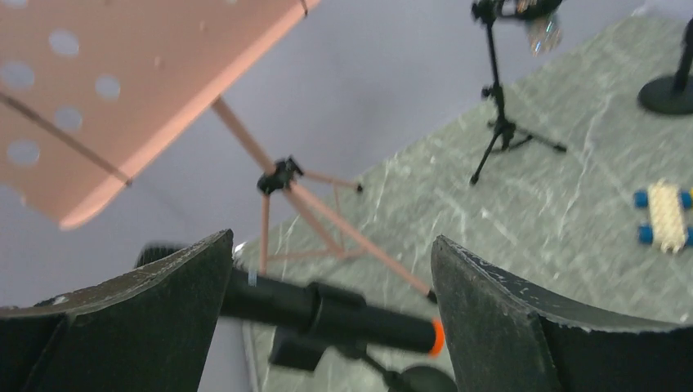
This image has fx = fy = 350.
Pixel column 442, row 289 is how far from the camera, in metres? 0.131 m
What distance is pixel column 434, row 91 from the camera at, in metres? 0.812 m
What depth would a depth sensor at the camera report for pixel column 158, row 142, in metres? 0.344 m
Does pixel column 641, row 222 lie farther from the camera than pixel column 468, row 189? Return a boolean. false
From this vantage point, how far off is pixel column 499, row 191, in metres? 0.670 m
